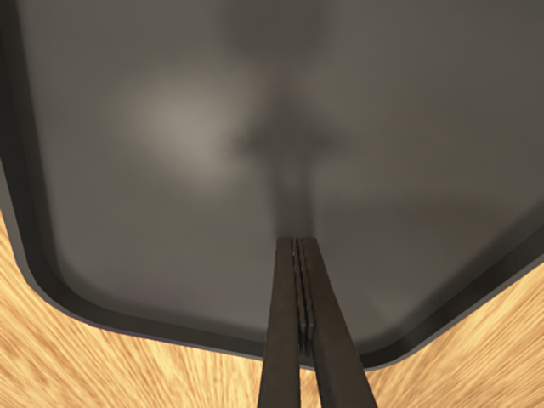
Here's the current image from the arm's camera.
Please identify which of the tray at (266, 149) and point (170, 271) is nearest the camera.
the tray at (266, 149)
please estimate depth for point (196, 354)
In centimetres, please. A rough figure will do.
approx. 18 cm
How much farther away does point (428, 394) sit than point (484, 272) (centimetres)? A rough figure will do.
approx. 9 cm
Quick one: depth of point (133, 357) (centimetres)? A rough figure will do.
approx. 18 cm
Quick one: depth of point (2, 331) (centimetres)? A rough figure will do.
approx. 17 cm
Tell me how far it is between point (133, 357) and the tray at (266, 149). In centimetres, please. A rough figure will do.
approx. 19 cm
